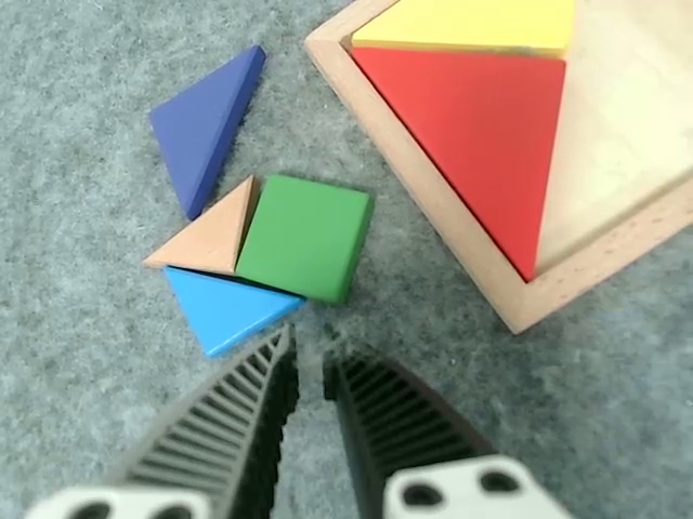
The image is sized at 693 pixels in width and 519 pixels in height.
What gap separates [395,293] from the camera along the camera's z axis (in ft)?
0.503

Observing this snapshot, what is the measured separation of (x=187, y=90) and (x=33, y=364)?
11.6 cm

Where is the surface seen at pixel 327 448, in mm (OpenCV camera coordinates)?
(-5, 55, 148)

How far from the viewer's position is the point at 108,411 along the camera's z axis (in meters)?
0.168

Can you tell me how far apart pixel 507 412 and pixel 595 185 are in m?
0.071

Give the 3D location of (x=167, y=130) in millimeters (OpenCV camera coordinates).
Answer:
(-65, -50, 181)

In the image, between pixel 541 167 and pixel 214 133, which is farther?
pixel 214 133

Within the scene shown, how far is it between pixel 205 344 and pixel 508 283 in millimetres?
94

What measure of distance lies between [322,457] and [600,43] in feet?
0.507

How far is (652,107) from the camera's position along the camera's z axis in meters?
0.145

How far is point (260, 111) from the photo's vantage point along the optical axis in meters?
0.181

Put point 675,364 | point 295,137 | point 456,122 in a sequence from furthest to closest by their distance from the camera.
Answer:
point 295,137
point 456,122
point 675,364

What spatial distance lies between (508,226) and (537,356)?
3.8cm

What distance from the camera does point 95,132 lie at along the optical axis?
199 mm

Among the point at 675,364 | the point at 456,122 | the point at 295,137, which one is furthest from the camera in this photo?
the point at 295,137

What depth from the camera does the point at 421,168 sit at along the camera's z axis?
153 mm

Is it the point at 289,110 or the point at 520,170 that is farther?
the point at 289,110

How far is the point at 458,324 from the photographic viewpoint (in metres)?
0.147

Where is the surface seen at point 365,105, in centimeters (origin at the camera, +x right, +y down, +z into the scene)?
(0.7, -5.3, 16.4)

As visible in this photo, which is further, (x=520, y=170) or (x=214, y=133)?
(x=214, y=133)

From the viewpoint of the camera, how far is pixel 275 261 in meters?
0.152

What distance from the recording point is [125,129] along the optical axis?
195mm
